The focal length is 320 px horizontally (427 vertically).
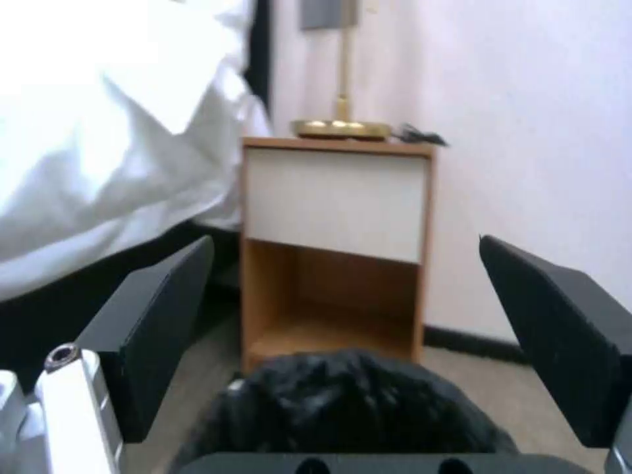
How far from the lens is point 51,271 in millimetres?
357

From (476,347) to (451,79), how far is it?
546mm

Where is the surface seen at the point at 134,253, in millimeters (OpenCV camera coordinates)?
(-298, 16, 517)

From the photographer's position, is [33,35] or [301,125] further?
[301,125]

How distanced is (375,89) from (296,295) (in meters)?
0.510

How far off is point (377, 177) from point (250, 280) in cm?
33.7

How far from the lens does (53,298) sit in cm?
40.2

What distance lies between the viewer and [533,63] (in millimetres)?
748

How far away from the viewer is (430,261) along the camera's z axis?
897 millimetres

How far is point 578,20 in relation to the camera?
0.708m

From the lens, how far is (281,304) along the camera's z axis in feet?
2.934

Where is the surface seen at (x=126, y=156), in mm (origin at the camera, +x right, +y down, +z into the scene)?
(-254, -83, 422)

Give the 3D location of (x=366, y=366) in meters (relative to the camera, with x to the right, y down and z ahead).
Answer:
(0.050, 0.098, 0.331)

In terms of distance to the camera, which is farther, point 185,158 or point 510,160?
point 510,160

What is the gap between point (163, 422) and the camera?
0.647 meters

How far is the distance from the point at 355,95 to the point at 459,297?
0.513 metres

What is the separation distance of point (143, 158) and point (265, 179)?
25.4 centimetres

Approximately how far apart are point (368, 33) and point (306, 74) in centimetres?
19.1

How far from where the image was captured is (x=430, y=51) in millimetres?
818

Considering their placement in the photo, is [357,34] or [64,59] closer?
[64,59]

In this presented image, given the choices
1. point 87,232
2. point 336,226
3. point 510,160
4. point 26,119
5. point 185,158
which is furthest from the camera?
point 510,160

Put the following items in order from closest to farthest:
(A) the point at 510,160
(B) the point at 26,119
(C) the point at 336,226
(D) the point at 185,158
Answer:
(B) the point at 26,119 < (D) the point at 185,158 < (C) the point at 336,226 < (A) the point at 510,160

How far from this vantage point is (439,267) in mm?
892
